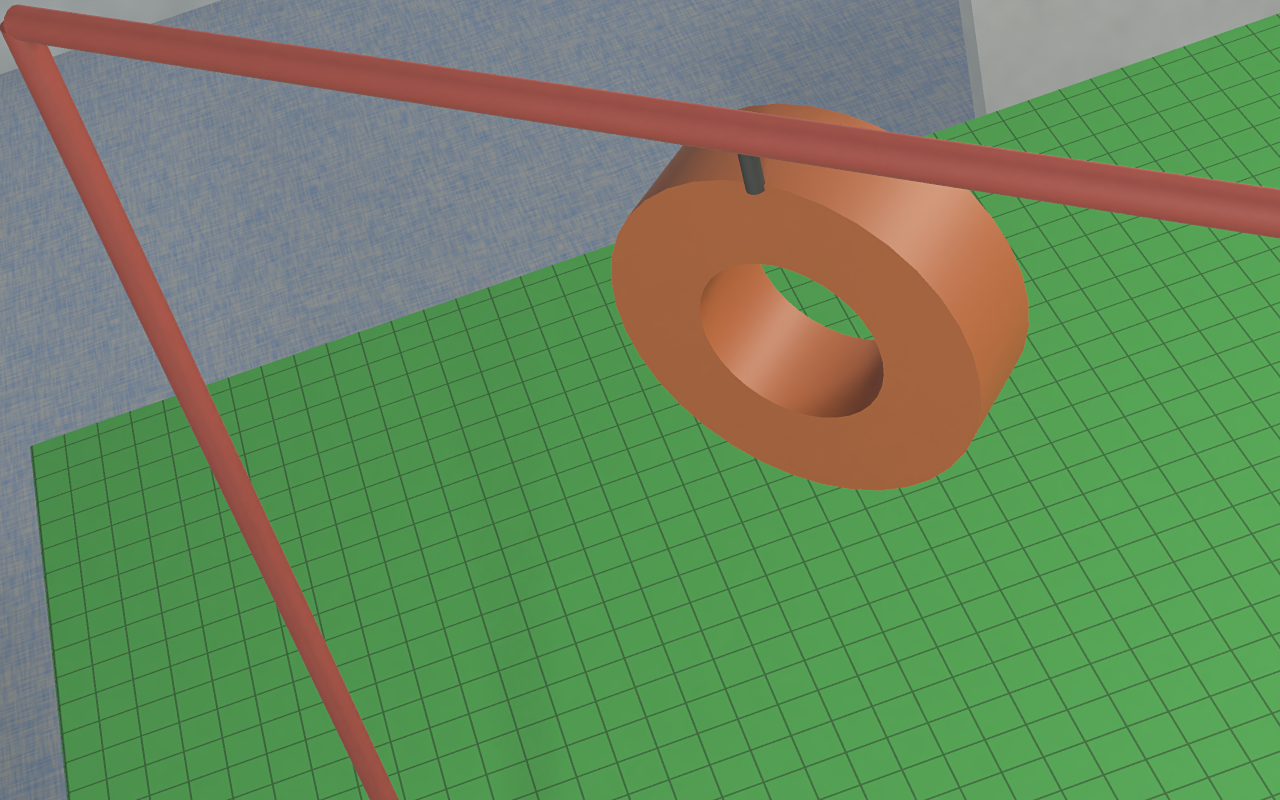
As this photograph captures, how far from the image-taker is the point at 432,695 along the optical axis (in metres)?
0.851

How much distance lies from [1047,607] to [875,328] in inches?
19.34

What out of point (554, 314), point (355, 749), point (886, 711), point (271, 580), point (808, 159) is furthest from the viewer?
point (554, 314)

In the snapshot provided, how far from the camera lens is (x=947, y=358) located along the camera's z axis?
34.5 centimetres

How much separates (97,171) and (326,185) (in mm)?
2188

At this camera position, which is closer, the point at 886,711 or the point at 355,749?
the point at 355,749

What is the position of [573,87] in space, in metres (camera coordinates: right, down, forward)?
(-0.010, -0.047, 0.345)

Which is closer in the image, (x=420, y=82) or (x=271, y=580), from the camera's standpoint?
(x=420, y=82)

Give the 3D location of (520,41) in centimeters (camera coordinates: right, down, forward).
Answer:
(-14.1, -42.2, 271.3)

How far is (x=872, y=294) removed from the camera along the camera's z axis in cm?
34.4

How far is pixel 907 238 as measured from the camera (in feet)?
1.105

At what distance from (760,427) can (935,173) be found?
7.6 centimetres

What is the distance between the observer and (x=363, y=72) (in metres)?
0.361

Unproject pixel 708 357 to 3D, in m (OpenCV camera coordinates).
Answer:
(0.011, -0.007, 0.374)

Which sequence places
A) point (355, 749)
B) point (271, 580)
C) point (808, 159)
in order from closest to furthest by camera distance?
point (808, 159) < point (271, 580) < point (355, 749)

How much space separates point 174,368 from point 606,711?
403 millimetres

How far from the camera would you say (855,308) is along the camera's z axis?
348 mm

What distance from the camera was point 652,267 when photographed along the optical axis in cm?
36.5

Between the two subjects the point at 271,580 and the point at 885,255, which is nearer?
the point at 885,255

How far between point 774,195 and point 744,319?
0.042 m

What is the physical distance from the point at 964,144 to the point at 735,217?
0.044 metres

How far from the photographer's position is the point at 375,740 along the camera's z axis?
842 mm

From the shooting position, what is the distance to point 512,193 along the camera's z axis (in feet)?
8.203
